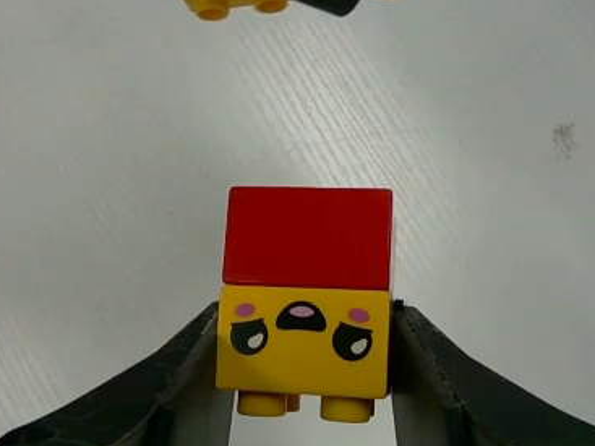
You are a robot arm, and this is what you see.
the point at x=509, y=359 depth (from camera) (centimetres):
31.4
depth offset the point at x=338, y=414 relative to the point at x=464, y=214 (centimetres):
-21.1
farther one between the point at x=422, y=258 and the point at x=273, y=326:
point at x=422, y=258
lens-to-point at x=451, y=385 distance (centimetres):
9.2
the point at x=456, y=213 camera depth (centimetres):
32.7
